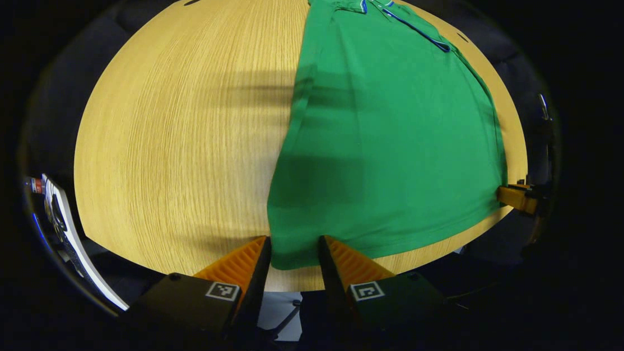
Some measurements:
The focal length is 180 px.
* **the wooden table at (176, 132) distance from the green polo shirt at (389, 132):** 19 cm.
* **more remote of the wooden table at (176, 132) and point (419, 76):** Point (419, 76).
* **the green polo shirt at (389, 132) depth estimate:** 14 cm.
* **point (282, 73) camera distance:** 13 cm.
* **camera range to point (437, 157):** 15 cm.
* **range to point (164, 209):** 12 cm.
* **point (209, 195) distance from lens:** 12 cm.
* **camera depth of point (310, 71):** 14 cm.
